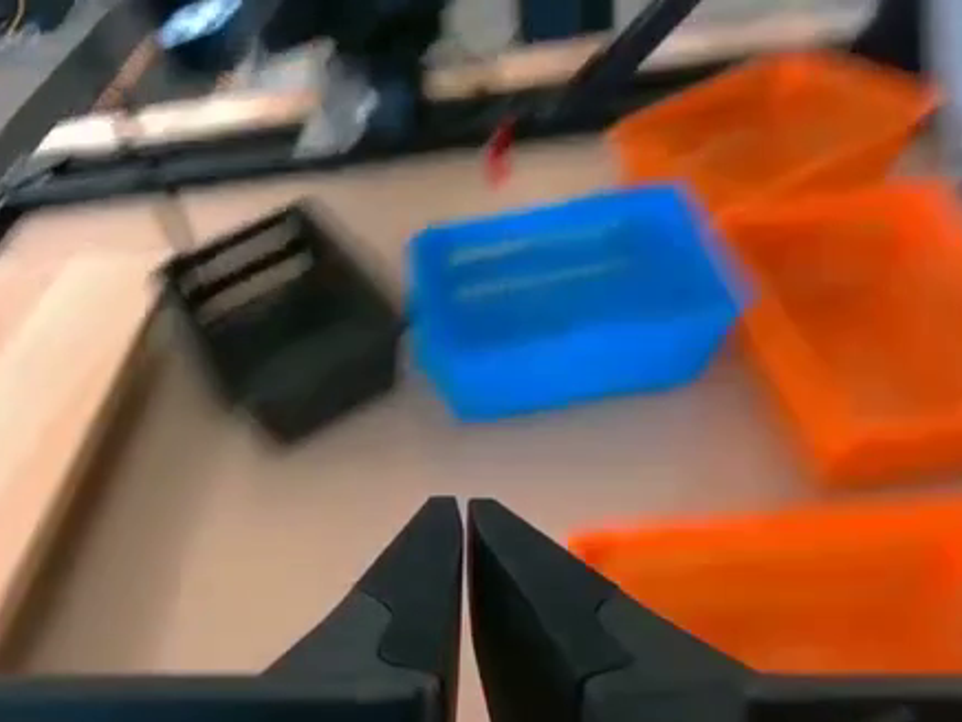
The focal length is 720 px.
Verify: width of the blue basket at (575,296) > 300 mm?
Options: No | Yes
No
In the real world, how wide is the black basket at (291,315)?
Options: 114 mm | 391 mm | 62 mm | 211 mm
114 mm
Depth reading at the orange basket at (800,122)?
Options: 1003 mm | 215 mm | 465 mm
465 mm
